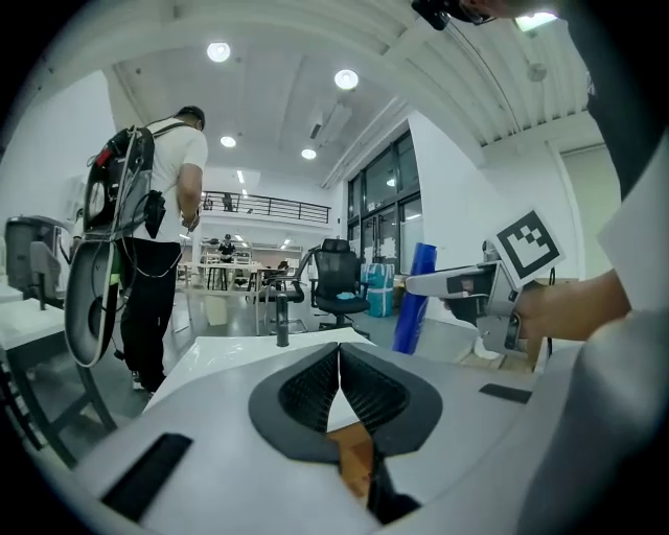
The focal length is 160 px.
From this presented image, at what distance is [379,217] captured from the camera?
416.5 centimetres

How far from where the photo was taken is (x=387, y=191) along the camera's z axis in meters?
3.983

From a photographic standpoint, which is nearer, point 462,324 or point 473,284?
point 473,284

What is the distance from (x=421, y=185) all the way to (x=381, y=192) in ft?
5.687

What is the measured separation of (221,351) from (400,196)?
4027 millimetres

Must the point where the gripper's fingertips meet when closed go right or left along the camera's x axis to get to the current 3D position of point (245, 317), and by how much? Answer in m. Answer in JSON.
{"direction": "left", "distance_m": 1.282}

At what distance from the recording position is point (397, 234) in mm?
3570

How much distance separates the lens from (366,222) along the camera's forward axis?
15.629 feet

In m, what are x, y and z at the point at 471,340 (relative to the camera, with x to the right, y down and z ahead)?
(1.608, 0.863, 1.410)

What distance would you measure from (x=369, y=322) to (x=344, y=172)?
5.219m

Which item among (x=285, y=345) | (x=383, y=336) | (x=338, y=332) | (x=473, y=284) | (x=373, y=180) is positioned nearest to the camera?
(x=473, y=284)

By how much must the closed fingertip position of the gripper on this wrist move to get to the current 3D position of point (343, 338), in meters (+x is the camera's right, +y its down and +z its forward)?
(0.025, 0.211, 0.444)

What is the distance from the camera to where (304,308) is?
9.460 feet

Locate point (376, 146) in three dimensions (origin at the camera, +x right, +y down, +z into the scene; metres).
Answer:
(1.200, -3.393, 3.782)

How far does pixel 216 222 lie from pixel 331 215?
429.1cm

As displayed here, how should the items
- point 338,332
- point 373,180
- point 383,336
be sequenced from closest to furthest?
point 338,332 → point 383,336 → point 373,180

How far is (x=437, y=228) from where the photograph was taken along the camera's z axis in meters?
2.384

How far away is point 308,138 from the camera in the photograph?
441.9 cm

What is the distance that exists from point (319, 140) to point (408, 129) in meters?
2.763

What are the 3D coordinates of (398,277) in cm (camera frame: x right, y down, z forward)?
(128.2, 21.7, 302.4)

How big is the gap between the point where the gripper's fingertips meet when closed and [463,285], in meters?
0.146

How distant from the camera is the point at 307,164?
5521 millimetres

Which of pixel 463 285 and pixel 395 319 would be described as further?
pixel 395 319

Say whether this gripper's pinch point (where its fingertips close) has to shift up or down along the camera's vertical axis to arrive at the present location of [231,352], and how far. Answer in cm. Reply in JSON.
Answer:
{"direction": "down", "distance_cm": 20.5}

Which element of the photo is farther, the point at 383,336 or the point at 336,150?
the point at 336,150

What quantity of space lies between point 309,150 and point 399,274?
15.128 ft

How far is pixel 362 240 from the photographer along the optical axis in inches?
190.41
